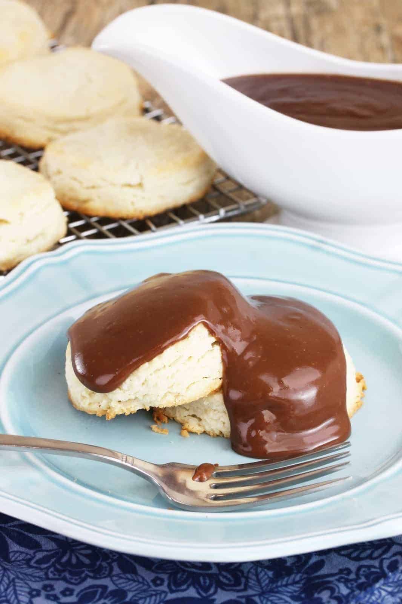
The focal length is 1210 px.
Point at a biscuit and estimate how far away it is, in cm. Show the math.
Location: (218, 415)
Edges: (162, 413), (365, 386)
Size in pixels = √((365 - 162)² + (413 - 386)²) = 205 px
Physical size ≈ 6.8 cm
Depth = focal length × physical size / size in pixels = 1210 × 6.8 / 205 = 40.1 cm
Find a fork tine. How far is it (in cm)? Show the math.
Location: (276, 495)
Edges: (208, 509), (350, 477)
Size in pixels = √((350 - 208)² + (509 - 477)²) = 146 px
Physical size ≈ 4.4 cm
Depth = focal length × physical size / size in pixels = 1210 × 4.4 / 146 = 36.5 cm
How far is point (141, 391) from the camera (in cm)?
39.0
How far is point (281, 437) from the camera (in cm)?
39.2
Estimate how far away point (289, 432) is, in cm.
39.2
